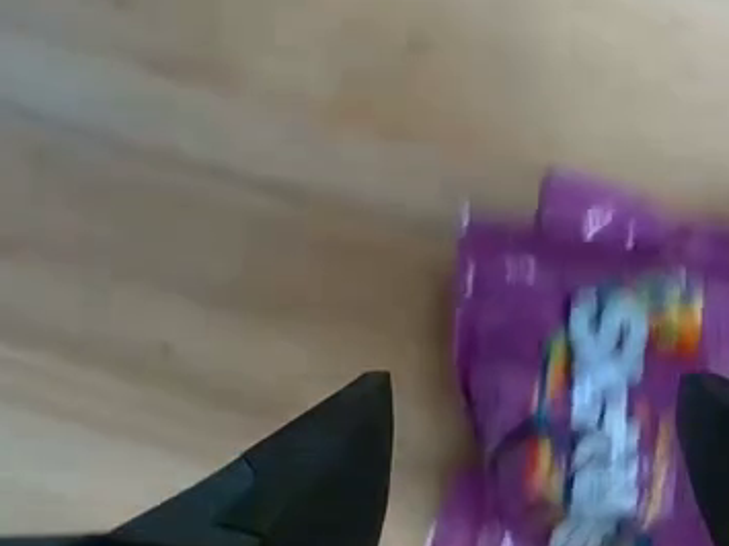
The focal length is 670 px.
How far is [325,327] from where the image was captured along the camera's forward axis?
13.9cm

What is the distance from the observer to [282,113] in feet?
0.438

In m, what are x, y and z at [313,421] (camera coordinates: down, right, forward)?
(0.019, -0.006, 0.087)

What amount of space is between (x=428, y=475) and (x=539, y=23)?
3.72 inches

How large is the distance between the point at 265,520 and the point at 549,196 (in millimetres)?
82

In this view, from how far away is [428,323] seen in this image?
136 mm

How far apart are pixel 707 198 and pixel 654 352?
1.36 inches

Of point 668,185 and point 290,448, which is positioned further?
point 668,185

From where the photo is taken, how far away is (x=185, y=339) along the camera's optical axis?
143 millimetres

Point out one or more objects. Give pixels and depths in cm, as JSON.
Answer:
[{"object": "purple packet", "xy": [649, 407], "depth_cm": 11.8}]

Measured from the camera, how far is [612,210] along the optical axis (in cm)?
12.0

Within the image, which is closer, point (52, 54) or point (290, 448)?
point (290, 448)

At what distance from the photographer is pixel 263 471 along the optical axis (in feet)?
0.241

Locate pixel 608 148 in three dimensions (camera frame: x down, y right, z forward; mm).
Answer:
(-25, 48, 126)

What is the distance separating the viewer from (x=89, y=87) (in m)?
0.137

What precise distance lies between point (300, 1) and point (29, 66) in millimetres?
53

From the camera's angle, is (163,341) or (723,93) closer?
(723,93)

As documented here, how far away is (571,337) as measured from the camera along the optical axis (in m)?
0.120
